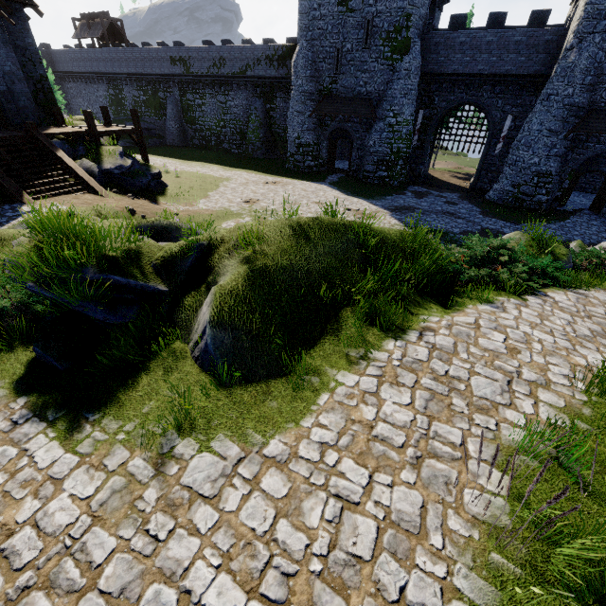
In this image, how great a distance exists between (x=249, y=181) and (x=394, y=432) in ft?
82.7

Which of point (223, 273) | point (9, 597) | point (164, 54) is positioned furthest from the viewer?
point (164, 54)

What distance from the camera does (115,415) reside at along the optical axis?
414cm

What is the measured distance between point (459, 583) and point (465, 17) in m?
37.4

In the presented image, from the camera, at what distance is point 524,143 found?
2206 centimetres

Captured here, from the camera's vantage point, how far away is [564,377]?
459cm

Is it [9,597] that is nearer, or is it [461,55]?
[9,597]

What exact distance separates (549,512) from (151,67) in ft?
168

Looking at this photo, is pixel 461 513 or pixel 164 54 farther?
pixel 164 54

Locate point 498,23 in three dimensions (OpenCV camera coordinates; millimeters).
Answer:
(16113, -23057, 24969)

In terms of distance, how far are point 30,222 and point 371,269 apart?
20.8ft

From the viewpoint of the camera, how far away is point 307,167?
30.5 meters

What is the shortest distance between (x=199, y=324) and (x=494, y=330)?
5.23 m

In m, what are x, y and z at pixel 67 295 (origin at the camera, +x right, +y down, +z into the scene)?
(-3.84, -0.12, 4.94)

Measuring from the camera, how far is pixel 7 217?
11602mm

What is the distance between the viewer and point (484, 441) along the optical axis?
3678mm

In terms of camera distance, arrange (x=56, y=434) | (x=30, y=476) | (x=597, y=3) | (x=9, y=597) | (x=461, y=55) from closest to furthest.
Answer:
(x=9, y=597) < (x=30, y=476) < (x=56, y=434) < (x=597, y=3) < (x=461, y=55)

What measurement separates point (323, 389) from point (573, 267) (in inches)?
395

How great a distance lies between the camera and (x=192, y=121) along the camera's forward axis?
39125mm

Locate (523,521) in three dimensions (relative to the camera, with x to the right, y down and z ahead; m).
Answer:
(2.16, 2.15, 2.98)

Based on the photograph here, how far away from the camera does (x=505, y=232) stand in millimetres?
18797

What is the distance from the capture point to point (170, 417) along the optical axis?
4094 millimetres
